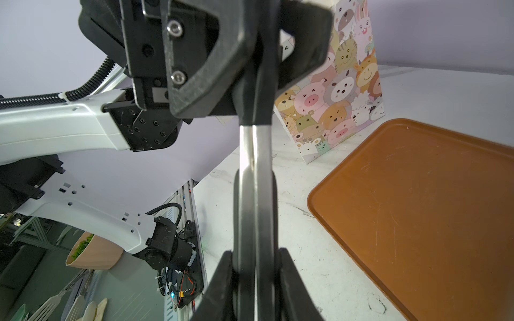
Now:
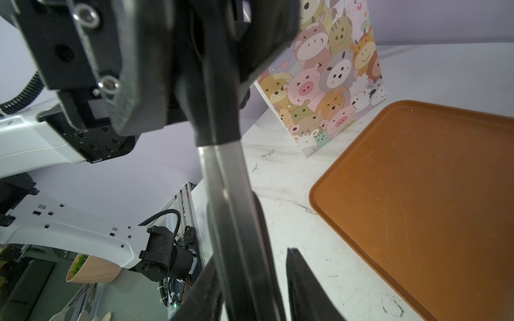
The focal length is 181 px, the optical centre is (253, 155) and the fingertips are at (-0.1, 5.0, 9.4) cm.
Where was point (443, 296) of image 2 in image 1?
[422, 296]
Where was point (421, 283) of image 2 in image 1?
[403, 284]
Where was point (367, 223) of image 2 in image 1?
[359, 228]
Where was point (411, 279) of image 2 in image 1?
[395, 280]
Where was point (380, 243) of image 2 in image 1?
[370, 247]
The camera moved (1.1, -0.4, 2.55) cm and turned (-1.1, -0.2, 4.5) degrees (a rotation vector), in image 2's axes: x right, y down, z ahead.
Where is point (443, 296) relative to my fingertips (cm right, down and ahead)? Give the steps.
Same point in image 1: (422, 296)
Lens distortion: small
With the camera's turn undone = (422, 296) rotated by (1.1, 0.2, -4.5) degrees = (431, 277)
Disparity in y = 277 − 296 = -19 px
Pixels from centre = 277 − 155 = 122 px
Depth = (focal length × move down − pixels from centre × move ahead) ÷ disparity = (181 × (-0.4) − 122 × 2.55) ÷ (-19) = (-72.4 − 311.1) ÷ (-19) = -383.5 ÷ (-19) = 20.2 cm
Right of the camera ≈ 21.3 cm
Down from the camera ≈ 14.8 cm
Offset = (right, down, depth) − fingertips = (21.3, 14.8, 20.2) − (-0.1, 5.0, 9.4) = (21.4, 9.8, 10.8) cm
Between the fingers? no
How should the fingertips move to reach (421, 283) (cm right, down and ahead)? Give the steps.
Same point in image 1: (403, 284)
Lens distortion: small
With the camera's turn undone = (403, 284) rotated by (1.1, 0.2, -4.5) degrees = (412, 267)
Disparity in y = 267 − 283 = -16 px
Pixels from centre = 267 − 155 = 112 px
Depth = (focal length × move down − pixels from centre × move ahead) ÷ disparity = (181 × (-0.4) − 112 × 2.55) ÷ (-16) = (-72.4 − 285.6) ÷ (-16) = -358 ÷ (-16) = 22.4 cm
Right of the camera ≈ 20.8 cm
Down from the camera ≈ 14.9 cm
Offset = (right, down, depth) − fingertips = (20.8, 14.9, 22.4) − (-0.1, 5.0, 9.4) = (20.9, 9.9, 13.0) cm
Between the fingers? no
